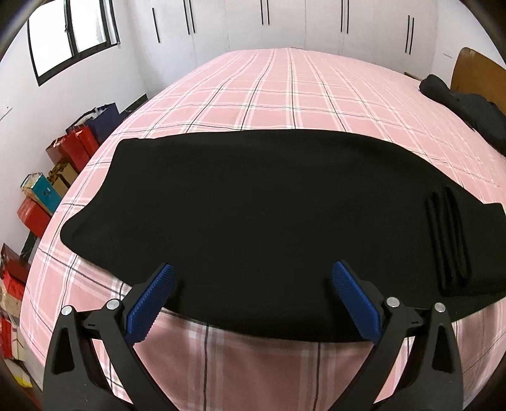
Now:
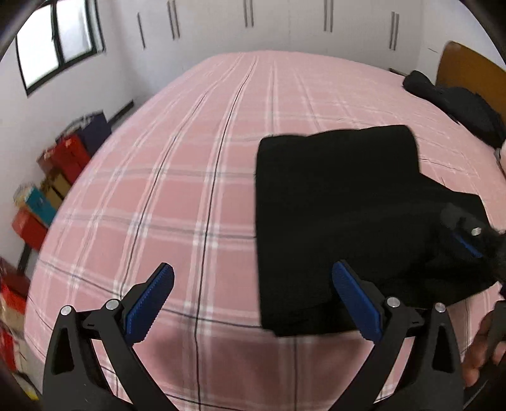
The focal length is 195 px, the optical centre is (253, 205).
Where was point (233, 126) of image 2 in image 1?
[252, 118]
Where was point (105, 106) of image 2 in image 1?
[117, 99]
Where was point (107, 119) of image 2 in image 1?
[120, 111]
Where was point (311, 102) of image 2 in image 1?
[332, 98]
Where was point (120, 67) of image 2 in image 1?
[134, 60]
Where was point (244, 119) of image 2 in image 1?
[264, 110]
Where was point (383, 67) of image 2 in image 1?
[399, 70]
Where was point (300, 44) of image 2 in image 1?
[317, 44]
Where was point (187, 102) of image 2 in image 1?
[203, 92]
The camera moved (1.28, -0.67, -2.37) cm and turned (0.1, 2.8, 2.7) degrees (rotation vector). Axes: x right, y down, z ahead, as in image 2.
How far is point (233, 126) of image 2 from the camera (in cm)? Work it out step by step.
Match in image 1: (252, 118)
Lens distortion: too large to triangulate
Depth: about 34.0 cm
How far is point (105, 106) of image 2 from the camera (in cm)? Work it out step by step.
Match in image 1: (117, 99)
Lens distortion: too large to triangulate
Depth: about 158.5 cm
